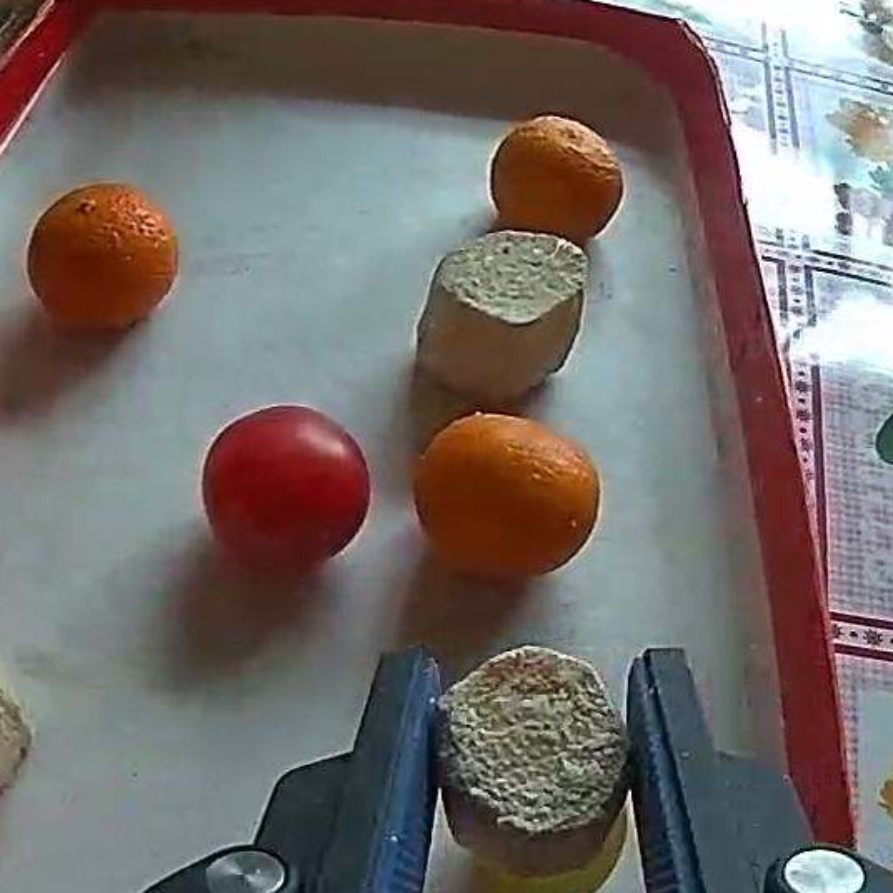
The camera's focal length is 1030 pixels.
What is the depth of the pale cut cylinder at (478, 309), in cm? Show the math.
Real span ~ 3.3 cm
Opposite edges: (426, 296), (574, 334)
Apparent span = sqrt((574 - 426)**2 + (334 - 296)**2) = 153 px
Depth = focal length * real span / apparent span = 1030 * 3.3 / 153 = 22.2 cm
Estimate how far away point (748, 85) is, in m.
0.353
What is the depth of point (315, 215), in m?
0.268
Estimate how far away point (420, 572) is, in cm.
20.2
